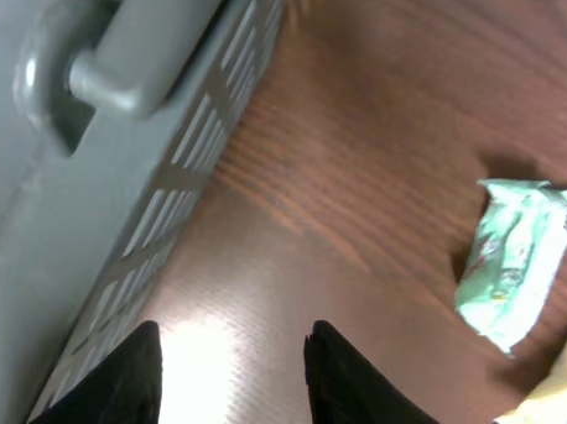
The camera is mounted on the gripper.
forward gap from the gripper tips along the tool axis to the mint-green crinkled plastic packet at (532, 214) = 161 millimetres
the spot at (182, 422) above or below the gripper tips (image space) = Below
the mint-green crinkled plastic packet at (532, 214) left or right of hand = Right
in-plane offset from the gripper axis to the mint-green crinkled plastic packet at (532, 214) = 199 millimetres to the right and 49 millimetres down
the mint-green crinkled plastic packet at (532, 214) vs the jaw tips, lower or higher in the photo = Higher
